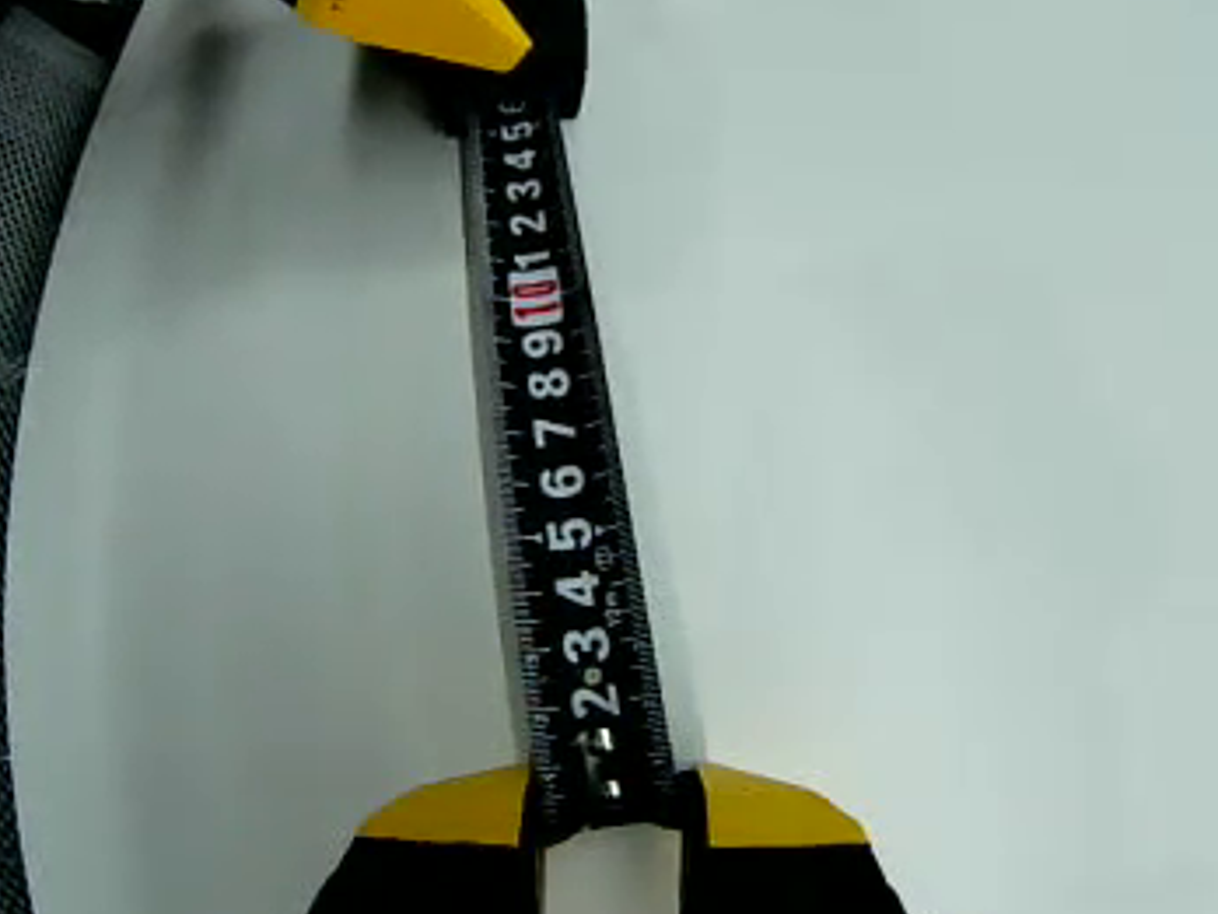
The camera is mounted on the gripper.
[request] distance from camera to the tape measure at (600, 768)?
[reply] 10.6 centimeters.
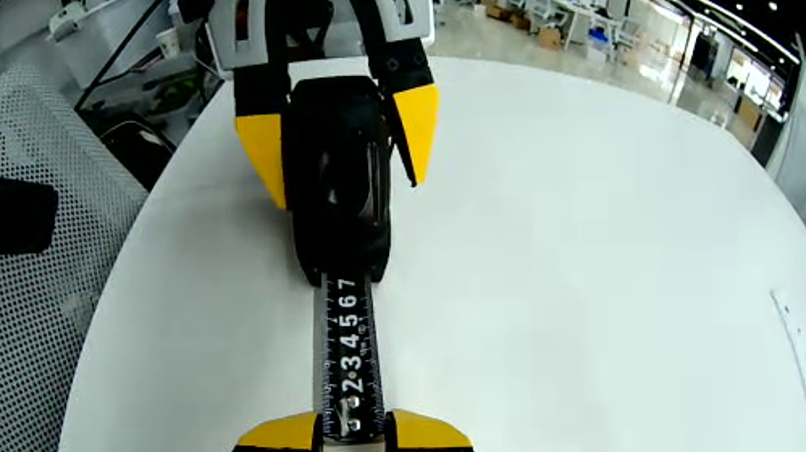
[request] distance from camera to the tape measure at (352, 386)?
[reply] 12.4 centimeters.
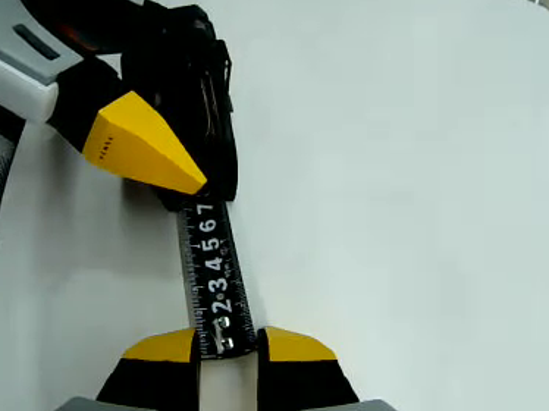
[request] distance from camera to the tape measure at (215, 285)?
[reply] 11.7 centimeters.
